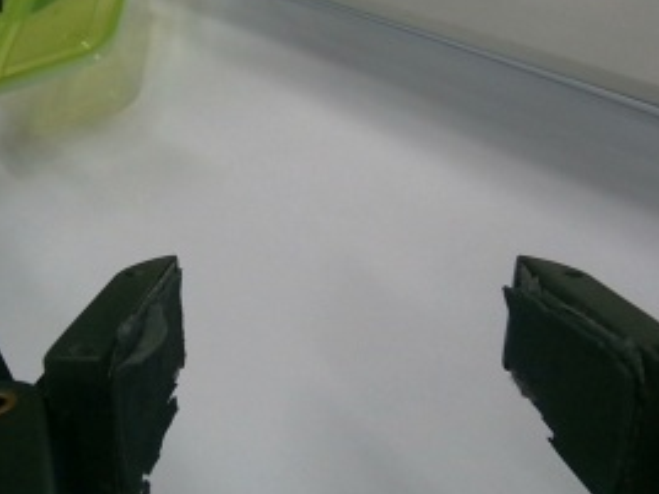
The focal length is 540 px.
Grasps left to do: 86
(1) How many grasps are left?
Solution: There are 86 grasps left to do.
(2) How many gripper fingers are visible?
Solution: Two
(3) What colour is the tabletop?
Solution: White or light grey
(4) Estimate the distance between the camera and the green container seen at (60,30).
Solution: Around 35.9 cm.
(5) Which is further off, the spot at pixel (507,33) or the spot at pixel (510,266)?
Solution: The spot at pixel (507,33).
(6) how much further is the spot at pixel (576,492) than the spot at pixel (529,352) from the cam
Solution: Around 6.9 cm.
(7) please estimate depth for the spot at pixel (554,337)
Solution: Around 8.9 cm.
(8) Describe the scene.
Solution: A gripper with worn, ragged-edged fingers is open above a plain, pale surface. Part of a translucent green container shows in the top left corner, and a thin edge runs across the top right. Nothing is held between the fingers.
